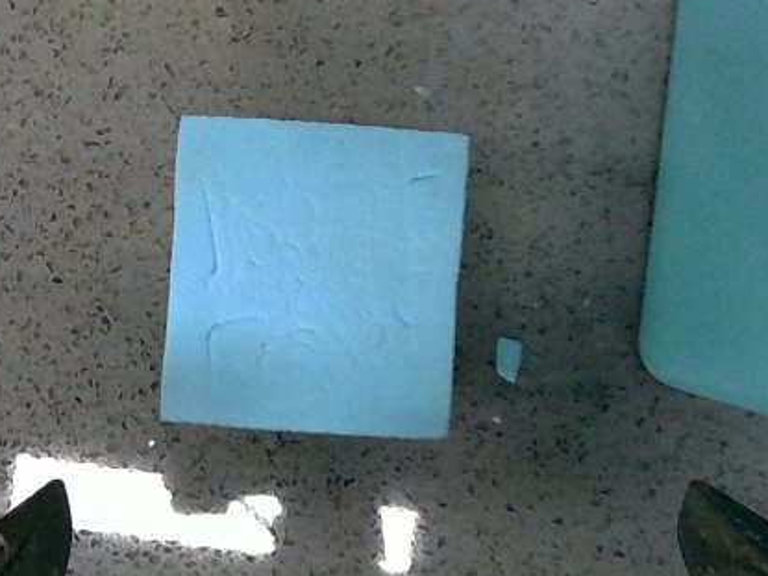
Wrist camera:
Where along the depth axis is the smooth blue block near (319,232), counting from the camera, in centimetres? Roughly 14.4 centimetres
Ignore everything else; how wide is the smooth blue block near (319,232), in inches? Roughly 2.2 inches
